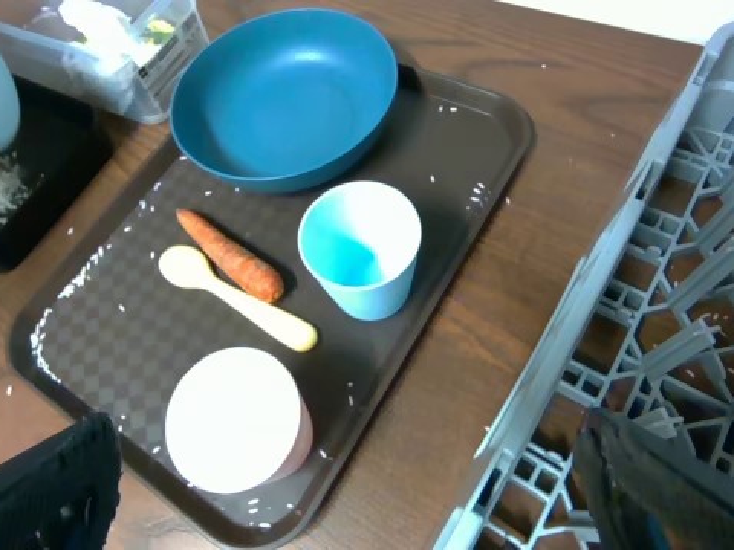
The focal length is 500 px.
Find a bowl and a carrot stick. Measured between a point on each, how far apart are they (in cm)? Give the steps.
Bowl: at (285, 93), depth ≈ 47.7 cm
Carrot stick: at (250, 272), depth ≈ 37.4 cm
Difference across the image ≈ 17.3 cm
Depth difference = 47.7 - 37.4 = 10.3 cm
Distance = sqrt(difference across the image^2 + depth difference^2) = sqrt(17.3^2 + 10.3^2) = 20.1 cm
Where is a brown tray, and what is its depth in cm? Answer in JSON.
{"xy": [107, 356], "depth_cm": 39.1}
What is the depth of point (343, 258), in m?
0.35
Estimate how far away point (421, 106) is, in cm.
45.2
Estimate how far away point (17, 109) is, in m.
0.42
